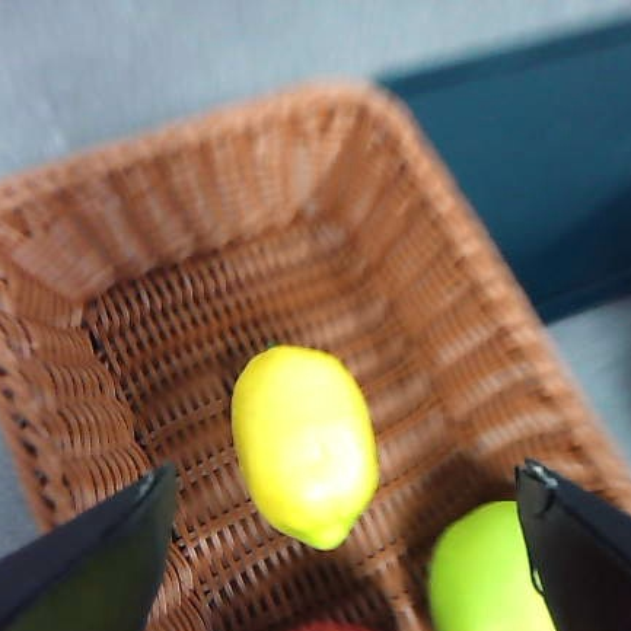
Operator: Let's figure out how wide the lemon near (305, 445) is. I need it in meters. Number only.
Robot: 0.052
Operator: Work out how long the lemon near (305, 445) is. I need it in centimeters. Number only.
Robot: 8.0
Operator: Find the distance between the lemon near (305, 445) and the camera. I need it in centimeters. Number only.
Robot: 23.9
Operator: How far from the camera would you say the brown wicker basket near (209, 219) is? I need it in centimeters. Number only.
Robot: 30.8
